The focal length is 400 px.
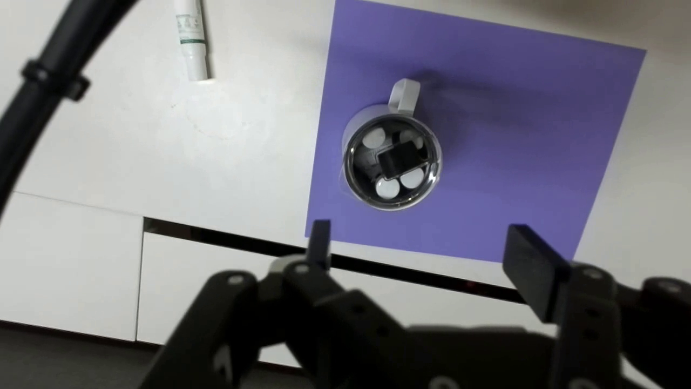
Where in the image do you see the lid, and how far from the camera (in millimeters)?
(399, 161), 344 millimeters

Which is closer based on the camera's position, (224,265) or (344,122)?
(344,122)

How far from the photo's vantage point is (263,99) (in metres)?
0.416

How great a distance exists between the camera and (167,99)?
41.4 centimetres

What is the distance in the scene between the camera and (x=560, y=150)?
17.28 inches

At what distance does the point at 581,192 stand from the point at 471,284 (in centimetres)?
16.8

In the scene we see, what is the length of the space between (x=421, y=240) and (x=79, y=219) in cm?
39.7

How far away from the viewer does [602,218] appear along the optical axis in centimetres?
46.8

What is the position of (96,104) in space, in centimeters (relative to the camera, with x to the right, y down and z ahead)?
(-26.2, -9.7, 41.5)

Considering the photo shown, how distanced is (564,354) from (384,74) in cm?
36.6

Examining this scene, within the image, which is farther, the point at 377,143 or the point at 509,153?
the point at 509,153

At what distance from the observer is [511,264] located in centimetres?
16.0

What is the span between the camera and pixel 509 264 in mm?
163

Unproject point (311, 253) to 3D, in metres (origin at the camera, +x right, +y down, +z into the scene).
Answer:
(-0.012, 0.019, 0.133)

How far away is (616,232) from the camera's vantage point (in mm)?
474

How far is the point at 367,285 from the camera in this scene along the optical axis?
486 mm

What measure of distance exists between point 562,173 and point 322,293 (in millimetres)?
426
